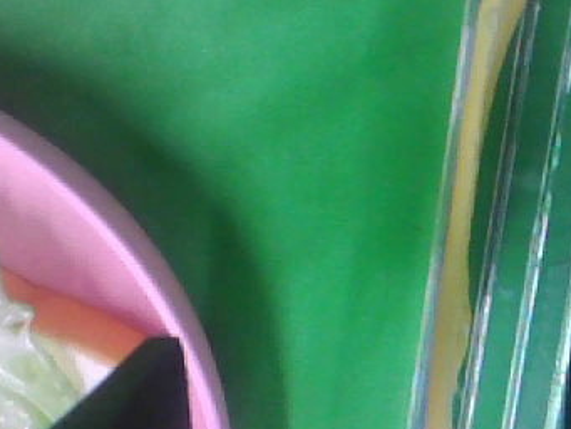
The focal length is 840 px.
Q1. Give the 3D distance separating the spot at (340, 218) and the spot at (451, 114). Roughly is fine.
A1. approximately 4 cm

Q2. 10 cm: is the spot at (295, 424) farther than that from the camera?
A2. yep

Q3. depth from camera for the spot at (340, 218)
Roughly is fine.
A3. approximately 22 cm

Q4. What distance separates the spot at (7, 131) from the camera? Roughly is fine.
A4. approximately 20 cm

